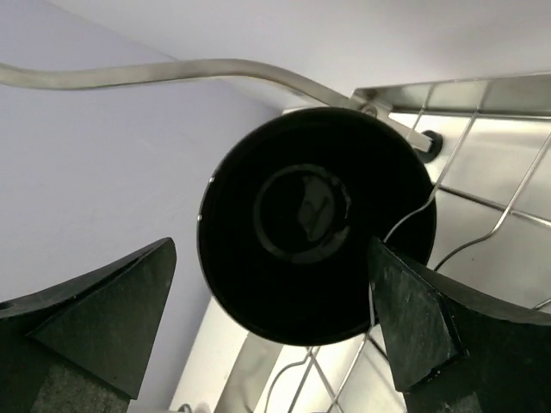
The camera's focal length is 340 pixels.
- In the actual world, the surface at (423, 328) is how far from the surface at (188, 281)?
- 64.6 centimetres
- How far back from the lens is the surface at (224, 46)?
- 39.1 centimetres
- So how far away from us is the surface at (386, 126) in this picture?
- 15.0 centimetres
